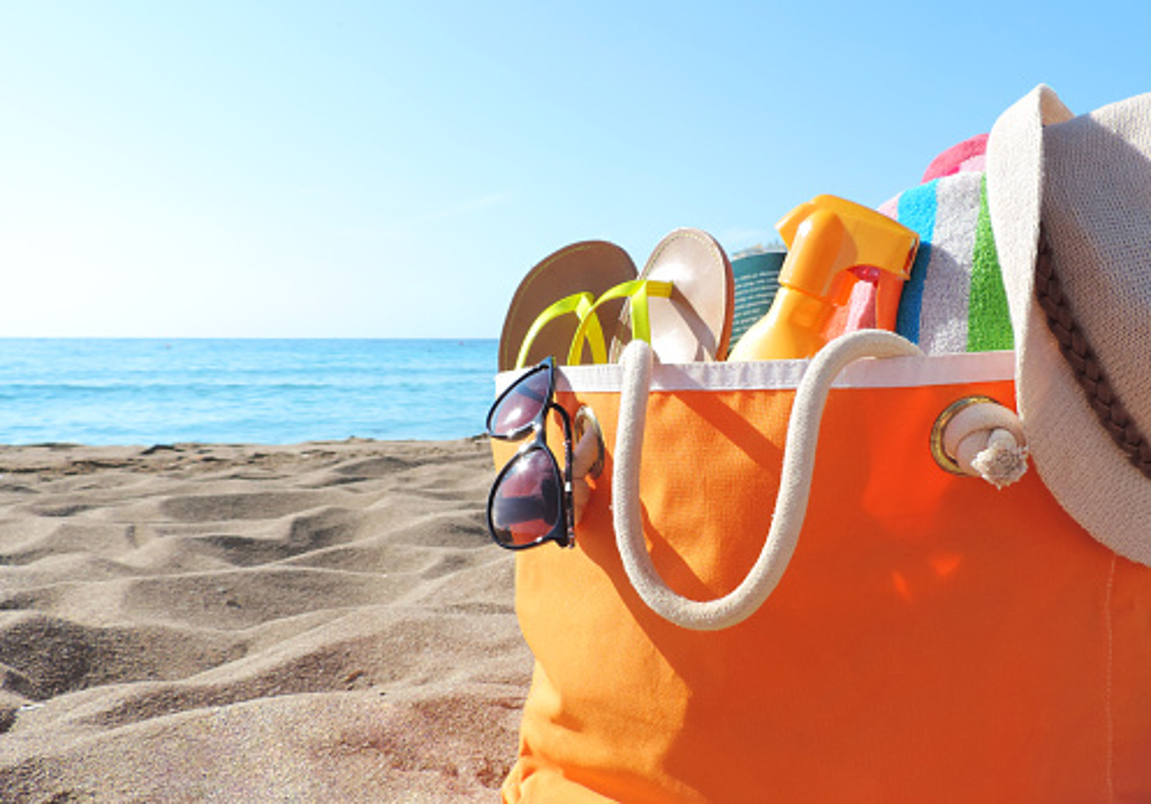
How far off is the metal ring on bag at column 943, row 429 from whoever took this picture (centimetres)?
79.4

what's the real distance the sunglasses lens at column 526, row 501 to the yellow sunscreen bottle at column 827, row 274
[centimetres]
26.3

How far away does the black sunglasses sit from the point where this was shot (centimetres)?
91.2

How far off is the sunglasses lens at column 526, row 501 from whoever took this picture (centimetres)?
91.0

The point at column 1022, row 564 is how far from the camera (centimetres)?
81.6

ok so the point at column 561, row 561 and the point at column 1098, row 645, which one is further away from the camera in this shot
point at column 561, row 561

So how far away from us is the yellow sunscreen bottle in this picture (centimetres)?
92.1

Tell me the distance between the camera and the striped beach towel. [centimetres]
89.0

